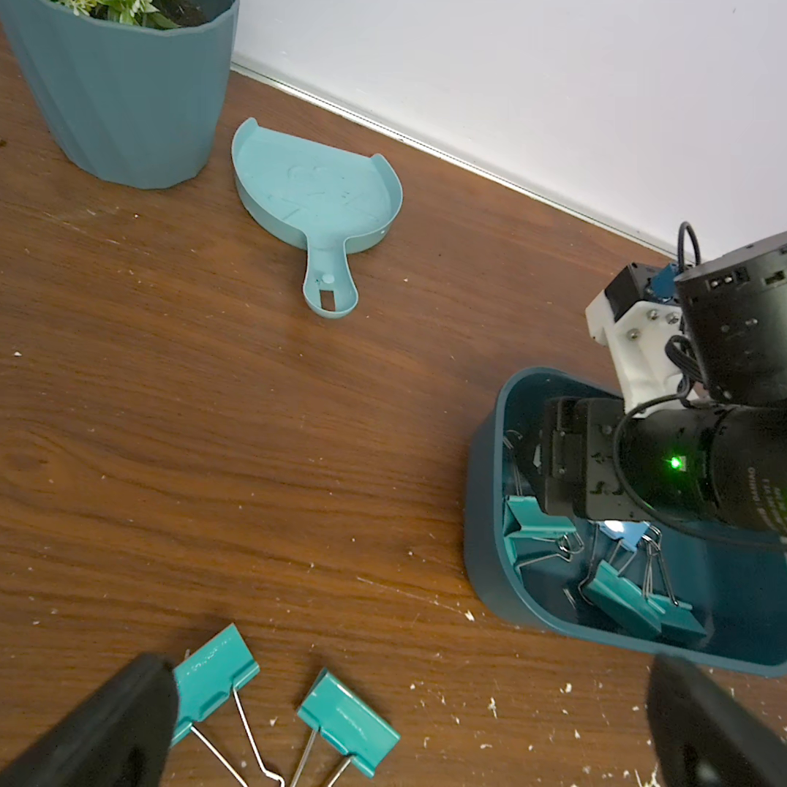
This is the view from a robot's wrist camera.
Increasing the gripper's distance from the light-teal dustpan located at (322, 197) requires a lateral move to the right.
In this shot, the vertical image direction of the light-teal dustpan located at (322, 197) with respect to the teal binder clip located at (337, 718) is up.
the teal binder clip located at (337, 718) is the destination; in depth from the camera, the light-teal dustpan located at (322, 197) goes closer
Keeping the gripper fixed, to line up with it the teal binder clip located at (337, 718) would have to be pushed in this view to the right.
